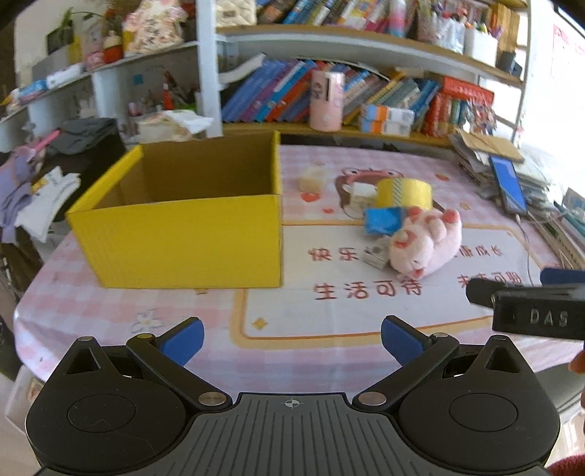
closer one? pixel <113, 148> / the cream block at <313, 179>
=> the cream block at <313, 179>
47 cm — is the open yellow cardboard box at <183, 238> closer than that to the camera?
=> yep
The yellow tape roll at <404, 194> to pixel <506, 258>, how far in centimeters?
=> about 22.4 cm
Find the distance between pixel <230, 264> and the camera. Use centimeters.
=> about 28.3 cm
